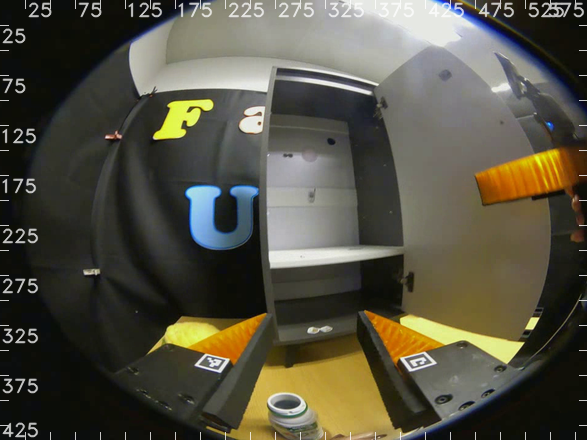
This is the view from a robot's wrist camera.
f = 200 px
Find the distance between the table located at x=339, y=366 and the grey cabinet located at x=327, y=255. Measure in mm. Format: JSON {"answer_mm": 370}
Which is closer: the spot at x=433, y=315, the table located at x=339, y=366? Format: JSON {"answer": "spot at x=433, y=315"}
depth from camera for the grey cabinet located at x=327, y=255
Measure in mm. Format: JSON {"answer_mm": 429}
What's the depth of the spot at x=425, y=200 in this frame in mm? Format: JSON {"answer_mm": 375}
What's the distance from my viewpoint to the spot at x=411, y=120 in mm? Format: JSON {"answer_mm": 374}
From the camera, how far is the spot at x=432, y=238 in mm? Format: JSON {"answer_mm": 356}
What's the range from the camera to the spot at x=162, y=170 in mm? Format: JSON {"answer_mm": 737}
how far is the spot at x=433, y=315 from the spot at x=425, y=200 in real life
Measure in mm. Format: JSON {"answer_mm": 318}
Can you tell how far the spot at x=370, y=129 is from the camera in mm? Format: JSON {"answer_mm": 587}
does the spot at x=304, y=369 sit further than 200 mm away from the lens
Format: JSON {"answer": true}
